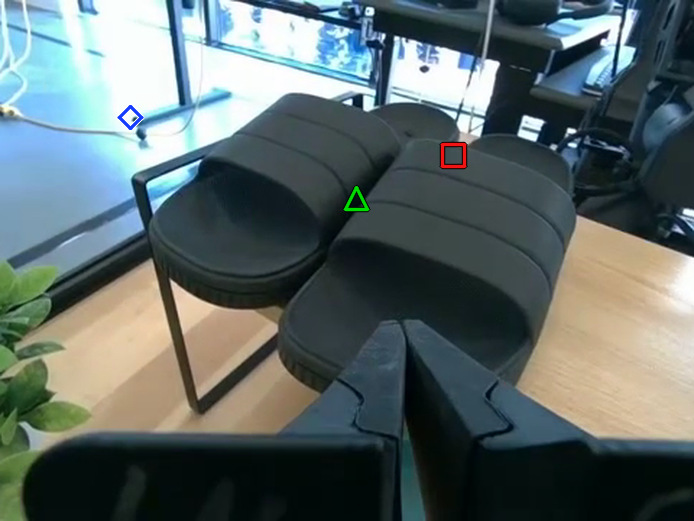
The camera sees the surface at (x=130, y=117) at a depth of 3.12m.
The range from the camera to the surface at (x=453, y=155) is 0.23m.
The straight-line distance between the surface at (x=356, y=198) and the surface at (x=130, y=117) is 3.36m.
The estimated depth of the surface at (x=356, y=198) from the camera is 0.23m.
